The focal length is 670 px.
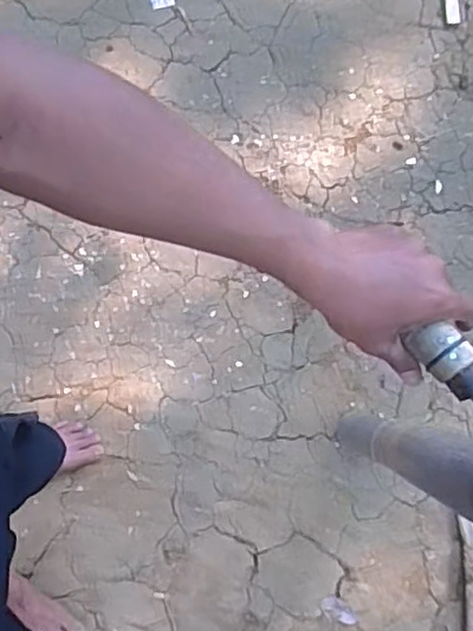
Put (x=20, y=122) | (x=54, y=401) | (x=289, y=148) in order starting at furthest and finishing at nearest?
(x=289, y=148) > (x=54, y=401) > (x=20, y=122)

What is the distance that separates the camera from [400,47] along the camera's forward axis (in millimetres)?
1508

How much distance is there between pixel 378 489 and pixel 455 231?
57.0 cm

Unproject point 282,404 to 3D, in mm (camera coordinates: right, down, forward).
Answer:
(90, 178, 1363)

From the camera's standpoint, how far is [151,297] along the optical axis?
1369 mm

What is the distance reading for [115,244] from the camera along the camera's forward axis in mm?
1377

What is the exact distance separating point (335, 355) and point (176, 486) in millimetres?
414

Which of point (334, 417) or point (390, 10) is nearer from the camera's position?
point (334, 417)

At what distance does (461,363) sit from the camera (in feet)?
1.510

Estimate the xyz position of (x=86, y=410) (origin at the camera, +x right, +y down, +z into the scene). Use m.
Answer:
(-0.298, 0.188, 1.320)

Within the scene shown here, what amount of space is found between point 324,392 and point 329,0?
2.932 feet

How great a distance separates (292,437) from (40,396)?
1.663ft

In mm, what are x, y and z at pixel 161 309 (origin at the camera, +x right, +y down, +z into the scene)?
(-156, -14, 1367)

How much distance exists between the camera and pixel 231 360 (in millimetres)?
1368

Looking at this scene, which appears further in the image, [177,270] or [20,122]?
[177,270]

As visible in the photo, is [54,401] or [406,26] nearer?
[54,401]

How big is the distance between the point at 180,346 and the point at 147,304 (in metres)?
0.111

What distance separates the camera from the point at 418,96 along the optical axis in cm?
149.9

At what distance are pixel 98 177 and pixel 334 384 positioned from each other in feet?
3.649

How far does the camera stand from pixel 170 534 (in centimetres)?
129.9

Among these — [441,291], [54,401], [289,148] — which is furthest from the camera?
[289,148]

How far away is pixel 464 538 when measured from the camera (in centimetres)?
136.5

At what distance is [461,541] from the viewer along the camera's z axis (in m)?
1.367
